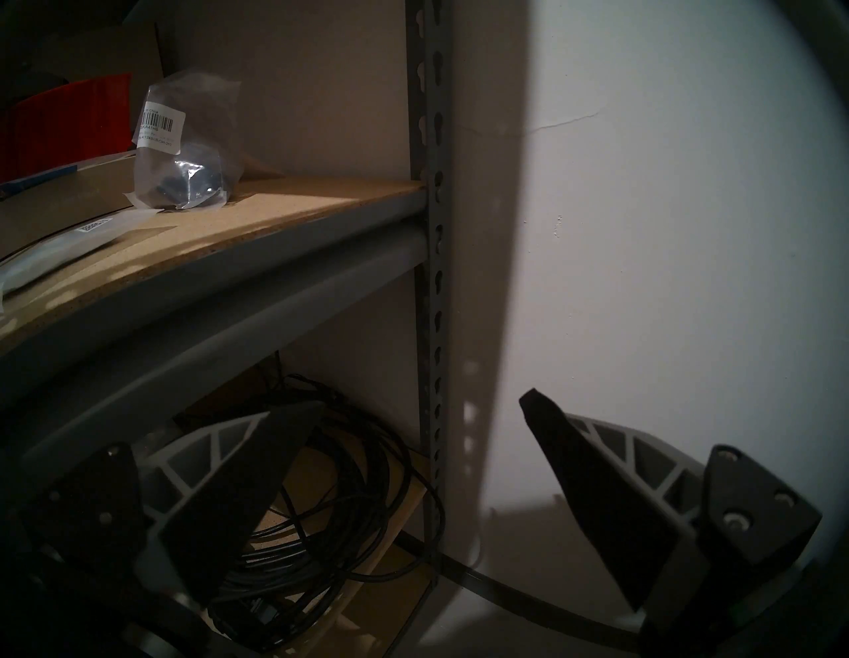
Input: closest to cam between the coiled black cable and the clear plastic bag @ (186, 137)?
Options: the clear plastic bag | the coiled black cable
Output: the clear plastic bag
